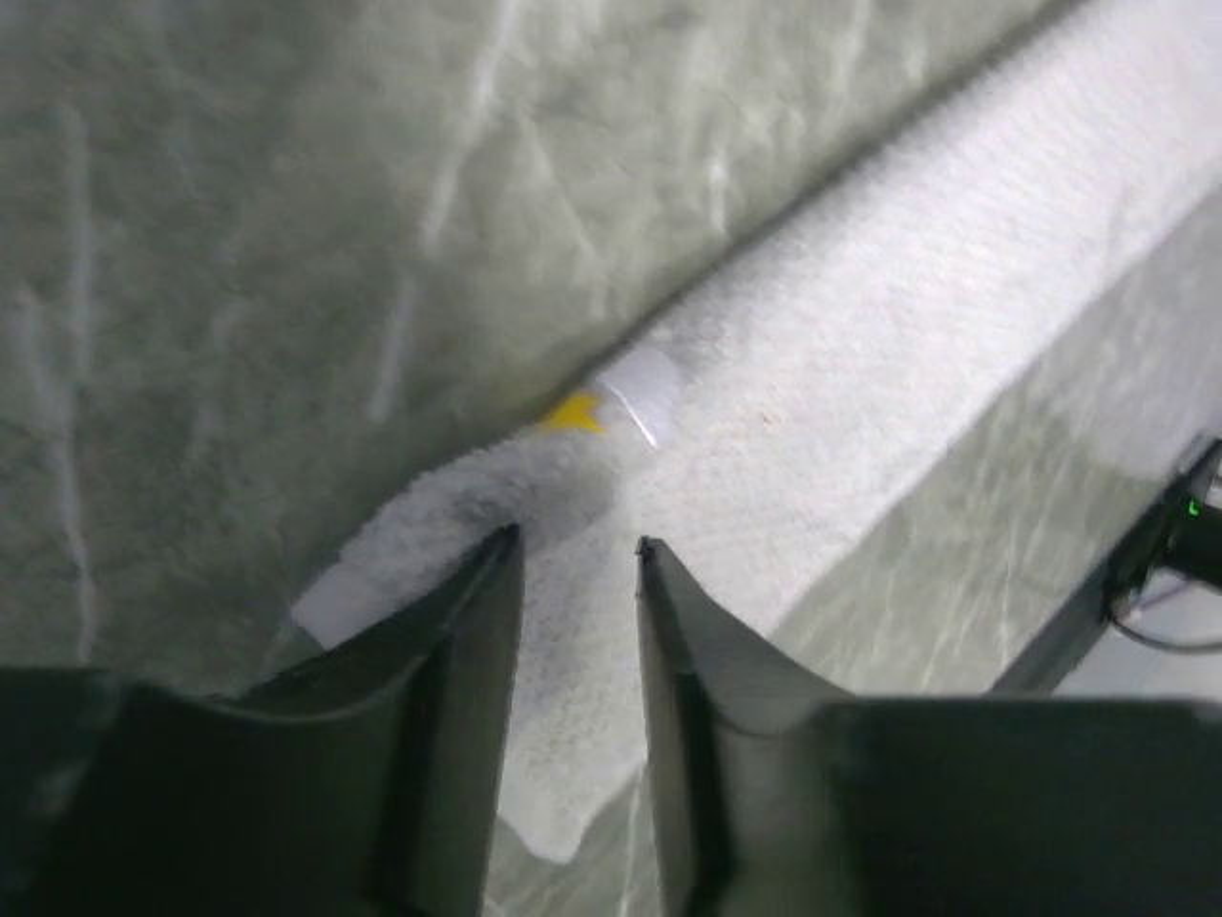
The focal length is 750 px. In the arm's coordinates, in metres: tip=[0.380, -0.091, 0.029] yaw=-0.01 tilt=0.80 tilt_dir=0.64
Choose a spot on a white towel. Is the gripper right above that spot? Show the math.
White towel: at (837, 354)
Going straight down, the gripper lands at: (553, 534)
Error right in the image ≈ 0.092 m
Error up in the image ≈ 0.023 m
Image right, in the arm's axes = (cos(yaw), sin(yaw)) = (cos(-0.01), sin(-0.01)) = (1.000, -0.010)
Image up, in the arm's axes = (-sin(yaw), cos(yaw)) = (0.010, 1.000)
Move = error right · image right + error up · image up = 0.092 · (1.000, -0.010) + 0.023 · (0.010, 1.000) = (0.092, 0.022) m
Target = tip + move = (0.380, -0.091) + (0.092, 0.022) = (0.472, -0.069) m
Distance to move = √(0.092² + 0.022²) = 0.095 m
Lined up (within 0.02 m)? 0.095 ≥ 0.02, so no
